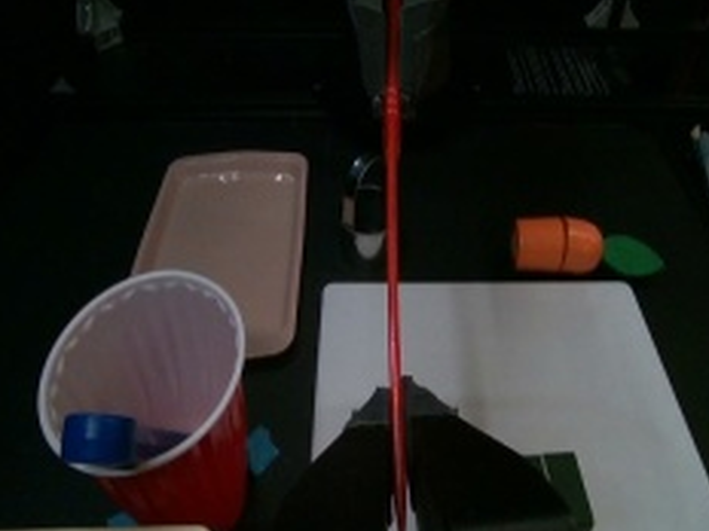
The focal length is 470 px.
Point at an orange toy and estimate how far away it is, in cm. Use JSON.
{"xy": [551, 242], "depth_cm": 43.2}
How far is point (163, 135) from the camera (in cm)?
60.7
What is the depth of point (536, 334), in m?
0.404
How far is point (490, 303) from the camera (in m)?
0.423
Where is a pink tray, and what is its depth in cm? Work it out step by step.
Position in the image: (236, 224)
Opposite edges: (141, 244), (302, 258)
Apparent size = √((302 - 141)² + (258 - 244)²) = 162 px
Actual size ≈ 16.5 cm
Depth = focal length × actual size / apparent size = 470 × 16.5 / 162 = 47.9 cm
